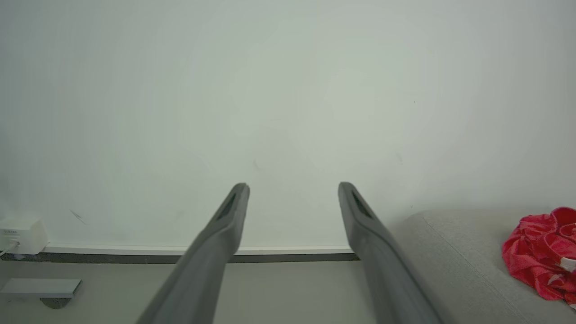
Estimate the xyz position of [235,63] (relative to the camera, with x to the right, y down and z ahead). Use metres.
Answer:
(-0.116, -0.240, 0.481)

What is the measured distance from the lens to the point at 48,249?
0.587m

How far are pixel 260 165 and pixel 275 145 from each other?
7.1 cm

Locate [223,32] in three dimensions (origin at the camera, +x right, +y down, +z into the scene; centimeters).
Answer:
(-13.3, -29.2, 45.1)

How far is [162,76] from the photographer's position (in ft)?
1.536

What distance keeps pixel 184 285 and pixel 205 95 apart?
512mm

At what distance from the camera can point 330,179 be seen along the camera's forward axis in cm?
66.2

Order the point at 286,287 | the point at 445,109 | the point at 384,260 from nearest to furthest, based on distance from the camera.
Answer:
the point at 384,260
the point at 445,109
the point at 286,287

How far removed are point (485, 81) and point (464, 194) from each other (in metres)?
0.402

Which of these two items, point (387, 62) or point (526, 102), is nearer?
point (387, 62)

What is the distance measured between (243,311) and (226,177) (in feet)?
1.254

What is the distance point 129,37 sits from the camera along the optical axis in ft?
1.399

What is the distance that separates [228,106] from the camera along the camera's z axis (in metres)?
0.519

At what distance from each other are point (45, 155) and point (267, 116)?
1.775ft

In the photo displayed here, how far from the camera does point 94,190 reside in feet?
1.817

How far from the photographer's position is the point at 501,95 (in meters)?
0.624

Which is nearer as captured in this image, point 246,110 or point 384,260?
point 384,260

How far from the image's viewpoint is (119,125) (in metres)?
0.497

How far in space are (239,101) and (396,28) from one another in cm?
40.7

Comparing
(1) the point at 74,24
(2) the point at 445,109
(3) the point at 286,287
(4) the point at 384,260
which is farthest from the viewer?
(3) the point at 286,287

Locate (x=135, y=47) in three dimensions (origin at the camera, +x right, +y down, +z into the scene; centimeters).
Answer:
(-31.2, -25.7, 43.6)

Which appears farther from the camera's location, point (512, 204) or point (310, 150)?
point (512, 204)

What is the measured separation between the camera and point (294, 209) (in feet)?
2.271
